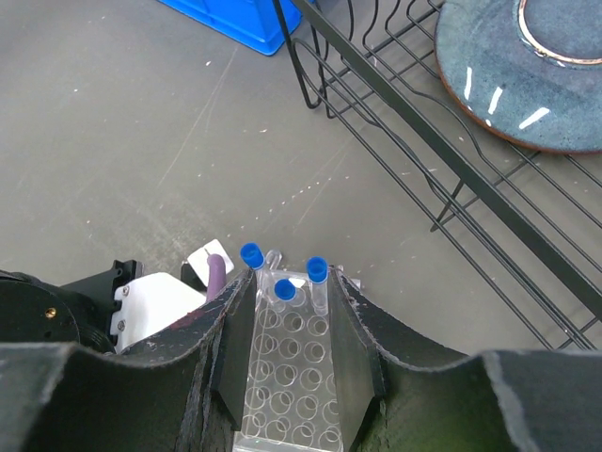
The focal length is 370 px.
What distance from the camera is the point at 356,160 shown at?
0.34 meters

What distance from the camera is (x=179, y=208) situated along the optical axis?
0.36 m

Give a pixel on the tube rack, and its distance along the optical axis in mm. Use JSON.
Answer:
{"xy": [282, 404], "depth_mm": 286}

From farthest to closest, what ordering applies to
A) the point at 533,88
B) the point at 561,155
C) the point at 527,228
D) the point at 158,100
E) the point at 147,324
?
the point at 158,100 > the point at 561,155 > the point at 533,88 > the point at 147,324 > the point at 527,228

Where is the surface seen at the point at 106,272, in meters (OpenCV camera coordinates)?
(-0.118, 0.026, 0.222)

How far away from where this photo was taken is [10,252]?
36.9cm

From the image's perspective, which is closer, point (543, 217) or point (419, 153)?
point (543, 217)

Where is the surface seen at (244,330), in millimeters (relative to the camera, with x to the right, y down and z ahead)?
(-17, 30, 110)

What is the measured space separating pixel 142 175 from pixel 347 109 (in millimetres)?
216

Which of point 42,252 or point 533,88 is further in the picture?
point 42,252

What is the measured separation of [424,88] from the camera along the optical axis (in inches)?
13.79

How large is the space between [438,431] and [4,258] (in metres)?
0.45

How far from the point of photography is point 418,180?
12.94 inches

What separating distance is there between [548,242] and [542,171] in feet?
0.61

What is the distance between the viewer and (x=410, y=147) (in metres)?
0.34

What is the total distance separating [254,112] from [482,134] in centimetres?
21.8

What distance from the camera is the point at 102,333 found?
0.20 meters

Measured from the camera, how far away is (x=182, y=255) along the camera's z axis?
13.40 inches
